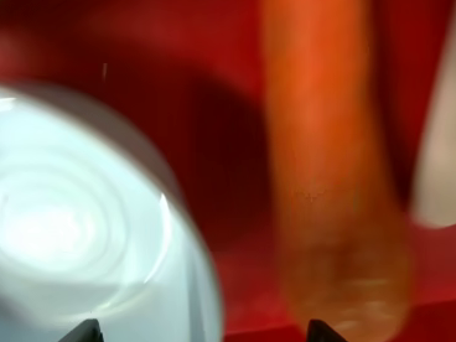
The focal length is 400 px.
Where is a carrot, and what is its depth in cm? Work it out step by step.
Pixel: (343, 242)
Endpoints: (272, 164), (383, 155)
Apparent size = √((383 - 272)² + (164 - 155)²) = 111 px
True size ≈ 2.9 cm
Depth = focal length × true size / apparent size = 400 × 2.9 / 111 = 10.5 cm
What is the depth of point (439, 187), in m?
0.126
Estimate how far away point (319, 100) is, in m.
0.099
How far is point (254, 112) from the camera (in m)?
0.120
